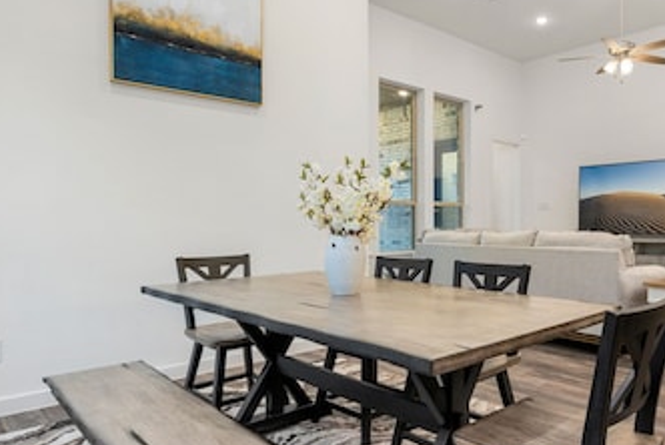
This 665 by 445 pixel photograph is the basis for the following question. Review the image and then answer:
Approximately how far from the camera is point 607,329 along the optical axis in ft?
3.35

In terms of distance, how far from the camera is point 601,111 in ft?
23.3

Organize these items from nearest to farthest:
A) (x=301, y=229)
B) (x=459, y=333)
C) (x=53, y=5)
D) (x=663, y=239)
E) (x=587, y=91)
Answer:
1. (x=459, y=333)
2. (x=53, y=5)
3. (x=301, y=229)
4. (x=663, y=239)
5. (x=587, y=91)

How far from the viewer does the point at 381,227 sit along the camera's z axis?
6542 millimetres

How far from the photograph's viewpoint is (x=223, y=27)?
11.9 ft

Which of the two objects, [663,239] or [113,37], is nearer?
[113,37]

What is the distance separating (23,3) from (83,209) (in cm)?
110

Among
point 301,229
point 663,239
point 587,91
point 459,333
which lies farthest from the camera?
point 587,91

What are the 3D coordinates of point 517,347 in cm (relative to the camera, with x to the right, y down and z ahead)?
(51, 34, 135)

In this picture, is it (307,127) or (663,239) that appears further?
(663,239)

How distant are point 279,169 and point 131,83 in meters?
1.09

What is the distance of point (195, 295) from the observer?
2.35 metres

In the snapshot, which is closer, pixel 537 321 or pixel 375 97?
pixel 537 321

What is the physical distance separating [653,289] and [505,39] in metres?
4.94

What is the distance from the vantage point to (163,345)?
11.3 feet

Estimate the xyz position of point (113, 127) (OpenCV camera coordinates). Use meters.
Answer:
(-1.22, -0.55, 3.29)

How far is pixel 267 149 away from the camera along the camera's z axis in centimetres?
387

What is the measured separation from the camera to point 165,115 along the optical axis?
11.4 feet

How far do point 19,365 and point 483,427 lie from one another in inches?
102

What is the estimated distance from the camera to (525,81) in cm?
807

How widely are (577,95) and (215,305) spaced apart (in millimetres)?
7139

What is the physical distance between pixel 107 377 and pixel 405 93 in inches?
220

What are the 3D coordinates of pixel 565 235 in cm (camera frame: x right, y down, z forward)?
(188, 10, 386)
